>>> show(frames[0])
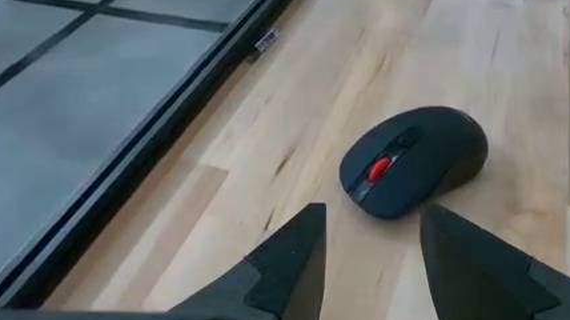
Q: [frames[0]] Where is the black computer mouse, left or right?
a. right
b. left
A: a.
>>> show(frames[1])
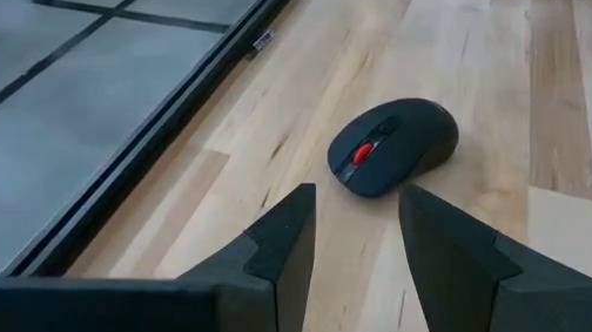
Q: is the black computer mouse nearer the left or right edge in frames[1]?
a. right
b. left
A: a.
